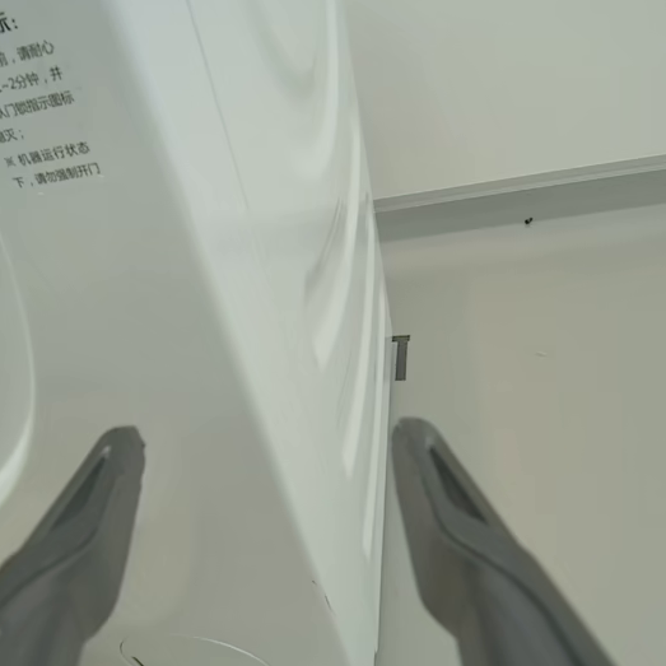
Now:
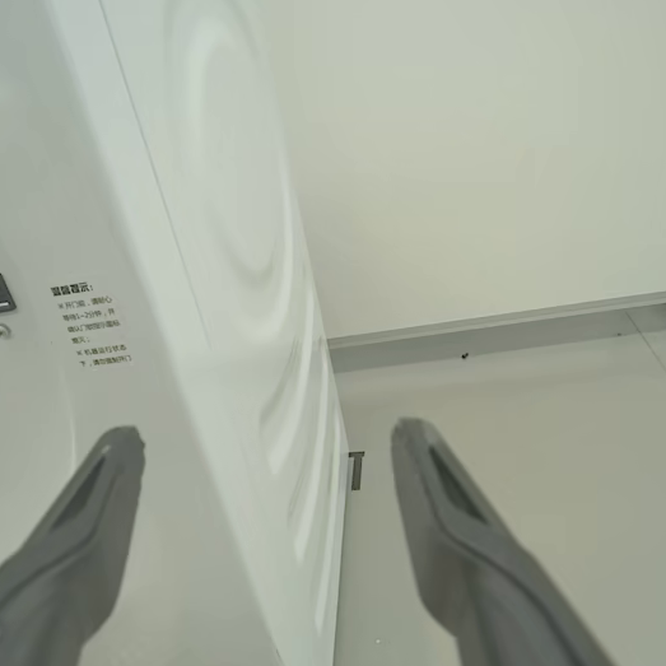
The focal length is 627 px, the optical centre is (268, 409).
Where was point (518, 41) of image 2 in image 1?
out of view
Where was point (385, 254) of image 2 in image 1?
[442, 88]
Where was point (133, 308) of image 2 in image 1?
[93, 66]
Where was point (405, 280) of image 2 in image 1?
[465, 124]
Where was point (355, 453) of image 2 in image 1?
[400, 338]
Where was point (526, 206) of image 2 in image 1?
[627, 21]
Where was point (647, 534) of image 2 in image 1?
out of view
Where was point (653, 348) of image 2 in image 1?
out of view
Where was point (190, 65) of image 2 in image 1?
out of view
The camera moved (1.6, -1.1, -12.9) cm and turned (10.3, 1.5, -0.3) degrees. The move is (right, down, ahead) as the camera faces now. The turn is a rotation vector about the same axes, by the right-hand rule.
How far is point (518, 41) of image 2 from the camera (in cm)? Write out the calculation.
In image 1: out of view, so can't triangulate
Estimated depth ~ 77.1 cm
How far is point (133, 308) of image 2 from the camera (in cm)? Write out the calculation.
In image 1: (93, 66)
Lens distortion: small
Corrected for the turn = (93, 66) rotated by (-10.3, -1.5, 0.3) degrees = (91, 198)
Parallax in y = 198 - 308 = -110 px
Pixels from centre = 198 - 409 = -211 px
Depth = (focal length * move down - pixels from centre * move ahead) / parallax = (627 * (-1.1) - (-211) * (-12.9)) / (-110) = (-689.7 - 2721.9) / (-110) = -3411.6 / (-110) = 31.0 cm
